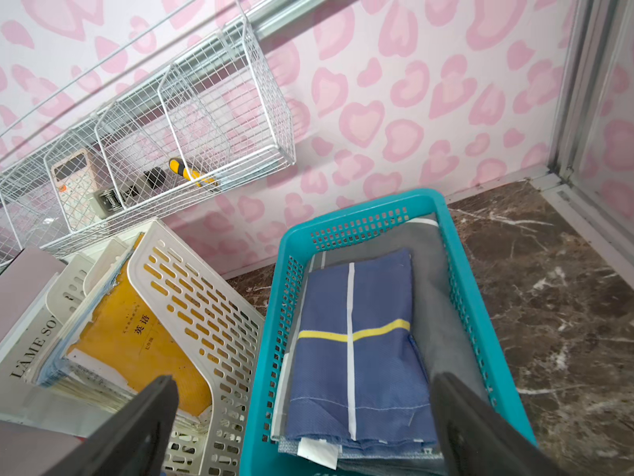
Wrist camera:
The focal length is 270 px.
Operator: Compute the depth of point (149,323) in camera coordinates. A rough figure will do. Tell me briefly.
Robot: It's roughly 320 millimetres from the lens.
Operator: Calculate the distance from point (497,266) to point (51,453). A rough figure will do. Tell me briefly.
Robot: Approximately 658 millimetres.
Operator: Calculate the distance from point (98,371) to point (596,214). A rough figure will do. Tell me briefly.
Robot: ~678 millimetres
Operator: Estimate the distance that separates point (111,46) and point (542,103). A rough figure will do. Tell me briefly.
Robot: Best guess: 653 millimetres.
